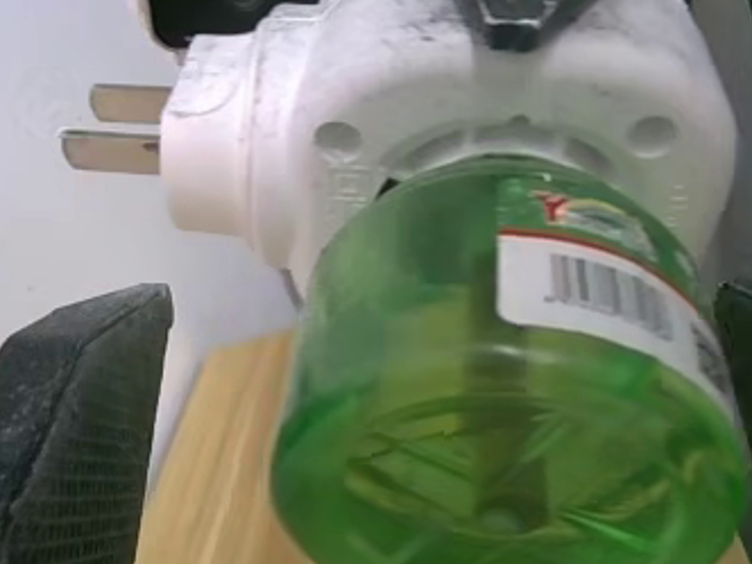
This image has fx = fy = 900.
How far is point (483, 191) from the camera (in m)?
0.088
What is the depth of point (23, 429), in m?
0.068
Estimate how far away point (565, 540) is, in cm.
8.6
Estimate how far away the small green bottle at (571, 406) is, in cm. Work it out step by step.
True span ~ 4.1 cm
Edges: (298, 348), (741, 443)
Span in pixels = sqrt((741 - 298)**2 + (443 - 348)**2) = 453 px
Distance from the camera = focal length * true span / span in pixels = 900 * 4.1 / 453 = 8.1 cm
